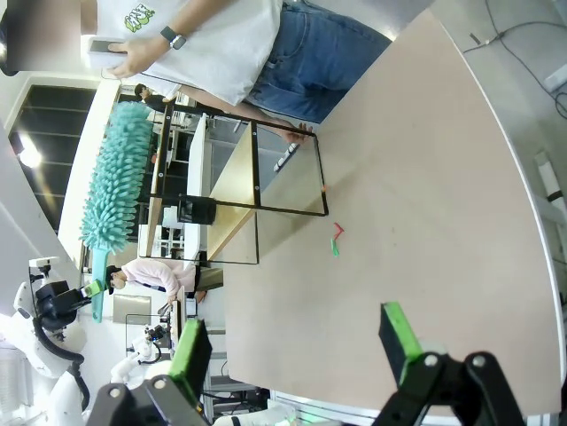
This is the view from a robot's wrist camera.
In the depth comparison of pixel 231,289 and pixel 68,106, the closer one is pixel 231,289.
In the depth comparison of pixel 403,363 and pixel 430,14, the closer one is pixel 403,363.
In the depth comparison of pixel 195,223 and pixel 40,175, the closer one is pixel 195,223.
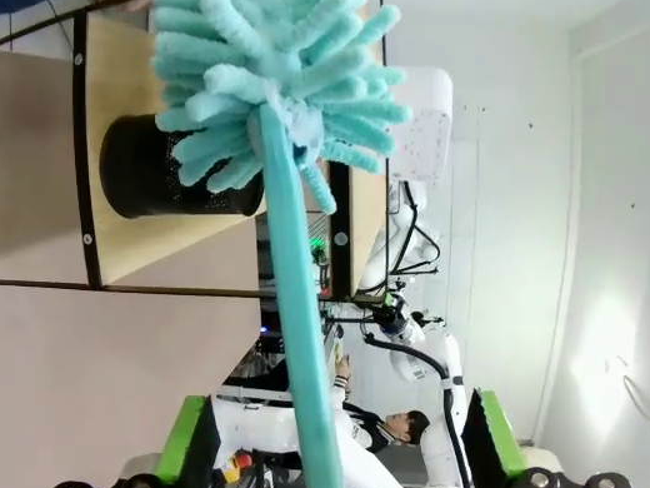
In the depth comparison of pixel 520,320 and pixel 568,444, the closer one is pixel 568,444.
In the depth comparison of pixel 18,132 and pixel 568,260, the closer one is pixel 18,132.
In the depth comparison of pixel 404,320 and pixel 440,45, the closer one is pixel 404,320.
